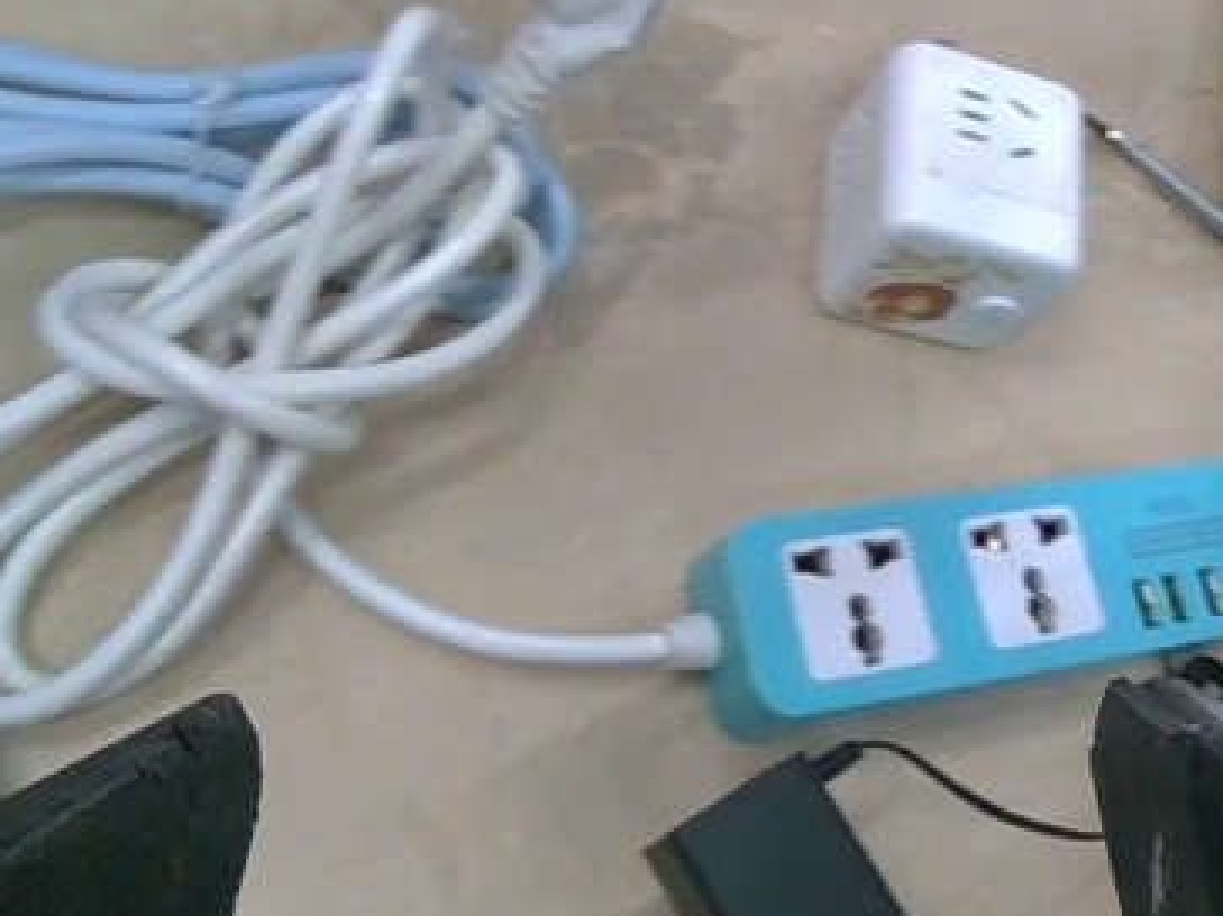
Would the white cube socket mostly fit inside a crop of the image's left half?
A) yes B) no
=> B
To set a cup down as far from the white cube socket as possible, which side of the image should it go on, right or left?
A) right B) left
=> B
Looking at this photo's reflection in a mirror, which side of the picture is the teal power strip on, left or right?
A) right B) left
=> B
